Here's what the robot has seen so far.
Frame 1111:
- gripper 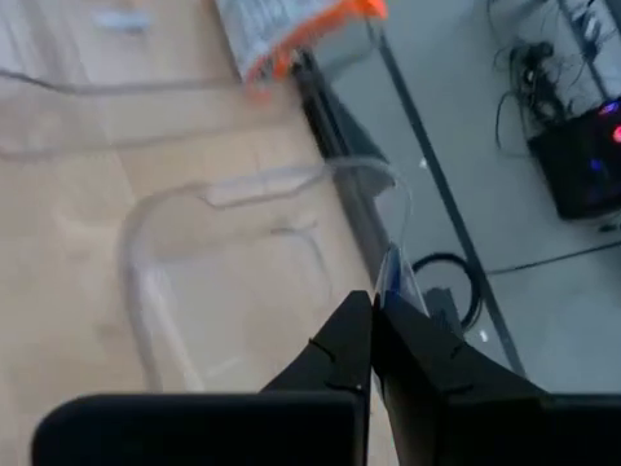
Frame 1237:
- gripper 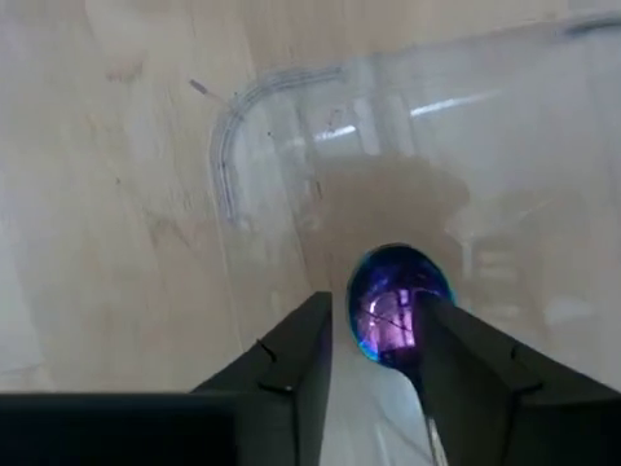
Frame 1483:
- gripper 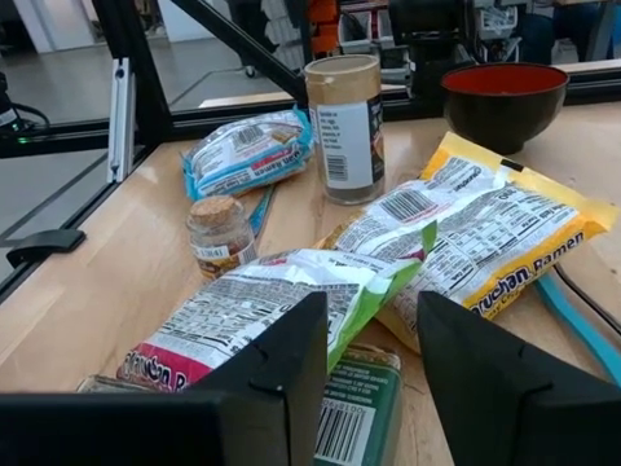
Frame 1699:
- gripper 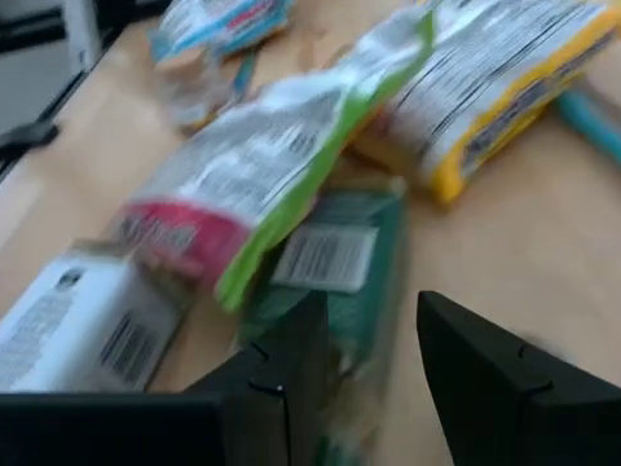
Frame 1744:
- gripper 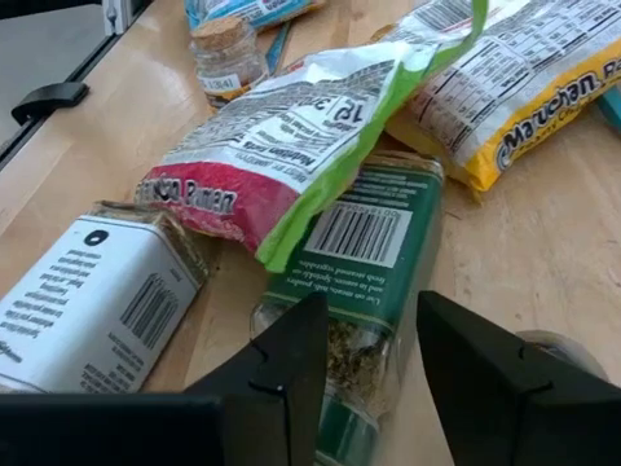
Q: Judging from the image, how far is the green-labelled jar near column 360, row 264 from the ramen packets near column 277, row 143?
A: 45 mm.
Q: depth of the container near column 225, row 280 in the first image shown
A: 297 mm.
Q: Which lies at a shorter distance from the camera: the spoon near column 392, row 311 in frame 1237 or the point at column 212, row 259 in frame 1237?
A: The spoon near column 392, row 311 in frame 1237.
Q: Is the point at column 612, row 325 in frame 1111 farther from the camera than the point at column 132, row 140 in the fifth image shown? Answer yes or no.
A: Yes.
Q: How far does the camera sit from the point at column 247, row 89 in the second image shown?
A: 128 mm.
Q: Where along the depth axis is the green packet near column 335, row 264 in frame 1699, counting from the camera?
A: 130 mm.
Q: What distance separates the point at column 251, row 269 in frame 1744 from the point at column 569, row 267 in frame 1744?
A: 129 mm.
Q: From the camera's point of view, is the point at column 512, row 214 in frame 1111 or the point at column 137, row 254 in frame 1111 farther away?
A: The point at column 512, row 214 in frame 1111.
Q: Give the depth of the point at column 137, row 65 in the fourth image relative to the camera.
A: 413 mm.
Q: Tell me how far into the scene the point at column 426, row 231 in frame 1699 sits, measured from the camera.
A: 185 mm.
